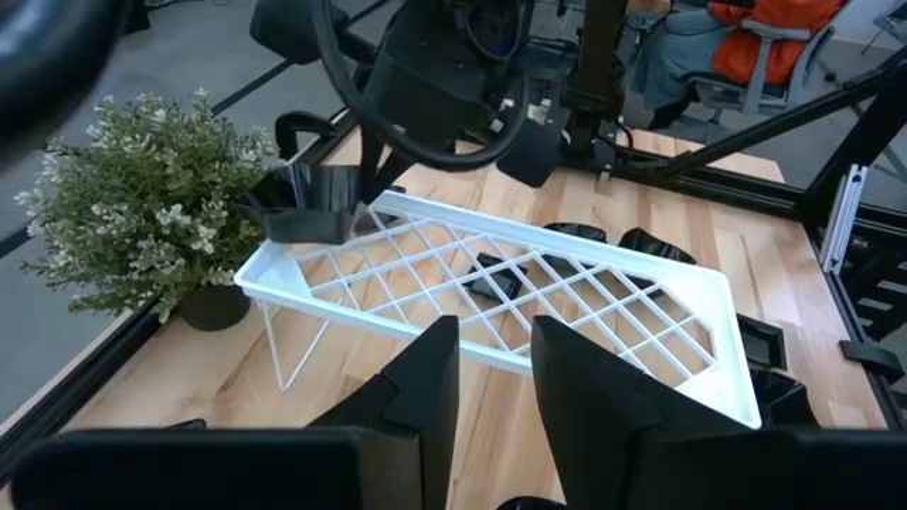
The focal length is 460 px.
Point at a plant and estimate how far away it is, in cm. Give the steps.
Position in the image: (146, 233)
Edge pixels: (77, 311), (210, 110)
Span in pixels = √((210 - 77)² + (311 - 110)²) = 241 px
True span ≈ 18.0 cm
Depth = focal length · true span / span in pixels = 460 · 18.0 / 241 = 34.4 cm
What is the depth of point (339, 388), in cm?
42.9
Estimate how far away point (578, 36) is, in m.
0.606
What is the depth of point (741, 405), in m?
0.283
